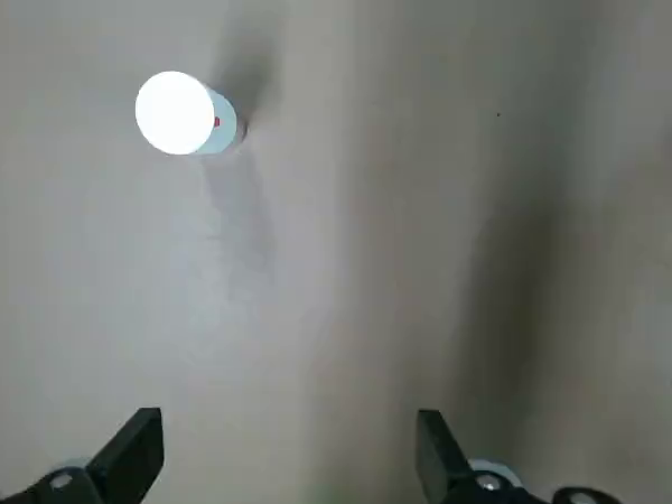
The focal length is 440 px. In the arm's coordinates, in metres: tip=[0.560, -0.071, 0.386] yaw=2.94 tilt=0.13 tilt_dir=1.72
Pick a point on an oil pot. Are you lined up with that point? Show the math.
Oil pot: pixel (183, 111)
Spot straight below the gripper: (299, 238)
Offset right in the picture ≈ -0.083 m
Offset up in the picture ≈ 0.128 m
Picture right, in the arm's axes = (cos(yaw), sin(yaw)) = (cos(2.94), sin(2.94)) = (-0.980, 0.200)
Picture up, in the arm's axes = (-sin(yaw), cos(yaw)) = (-0.200, -0.980)
Move = offset right × picture right + offset up × picture up = -0.083 × (-0.980, 0.200) + 0.128 × (-0.200, -0.980) = (0.056, -0.142) m
New position = tip + move = (0.560, -0.071) + (0.056, -0.142) = (0.616, -0.213) m
Length of the move = √(0.056² + (-0.142)²) = 0.153 m
Lined up (within 0.02 m)? 0.153 ≥ 0.02, so no
